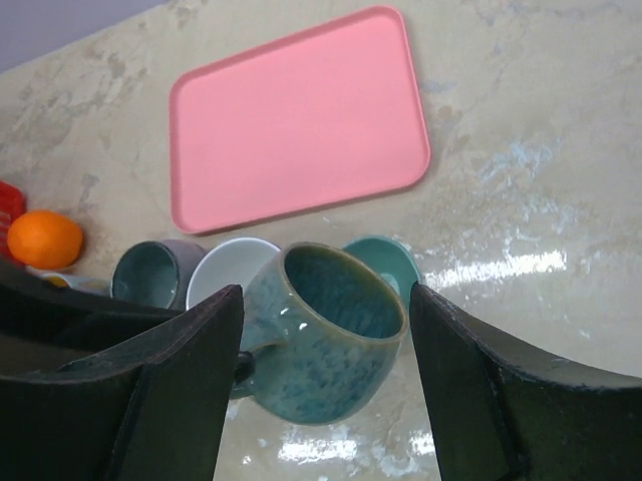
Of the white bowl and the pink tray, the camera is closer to the white bowl.
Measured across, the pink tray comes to 30.9cm.
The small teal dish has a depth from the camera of 35.1cm.
